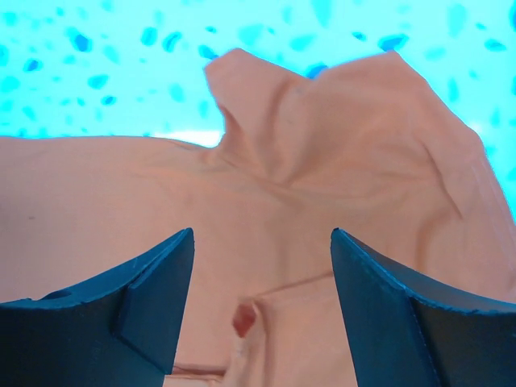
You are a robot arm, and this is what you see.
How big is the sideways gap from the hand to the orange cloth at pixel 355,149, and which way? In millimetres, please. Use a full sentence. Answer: The left/right displacement of the orange cloth at pixel 355,149 relative to the tool tip is 71 mm to the right.
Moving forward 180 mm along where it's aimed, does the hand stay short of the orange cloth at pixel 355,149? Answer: no
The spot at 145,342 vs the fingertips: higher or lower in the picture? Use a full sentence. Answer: In the picture, the spot at 145,342 appears lower than the fingertips.
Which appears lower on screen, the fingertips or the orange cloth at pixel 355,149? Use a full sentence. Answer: In the shot, the fingertips appear lower than the orange cloth at pixel 355,149.
